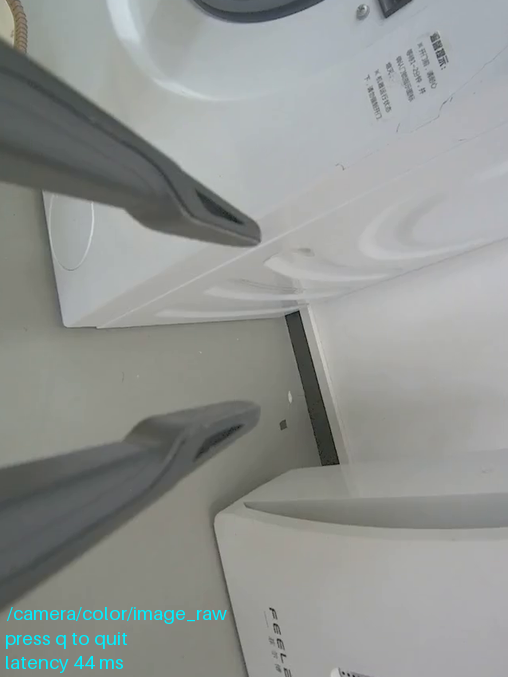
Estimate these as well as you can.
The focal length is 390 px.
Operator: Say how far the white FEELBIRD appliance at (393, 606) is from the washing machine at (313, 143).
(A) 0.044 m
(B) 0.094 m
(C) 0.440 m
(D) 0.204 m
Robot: (C)
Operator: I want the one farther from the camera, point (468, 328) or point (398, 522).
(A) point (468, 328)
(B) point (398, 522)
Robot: (A)
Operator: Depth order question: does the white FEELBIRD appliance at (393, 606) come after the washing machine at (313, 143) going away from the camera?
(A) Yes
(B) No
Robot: (A)
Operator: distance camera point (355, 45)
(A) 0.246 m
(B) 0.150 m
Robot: (A)
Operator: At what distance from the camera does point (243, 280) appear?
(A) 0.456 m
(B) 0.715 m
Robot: (A)
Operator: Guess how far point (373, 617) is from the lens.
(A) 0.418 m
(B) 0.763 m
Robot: (A)
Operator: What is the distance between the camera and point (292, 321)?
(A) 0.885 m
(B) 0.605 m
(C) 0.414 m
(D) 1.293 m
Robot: (A)
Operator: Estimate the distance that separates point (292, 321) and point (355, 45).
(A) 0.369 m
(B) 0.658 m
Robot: (B)
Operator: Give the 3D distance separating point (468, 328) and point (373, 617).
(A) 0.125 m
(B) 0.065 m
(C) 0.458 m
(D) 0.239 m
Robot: (C)
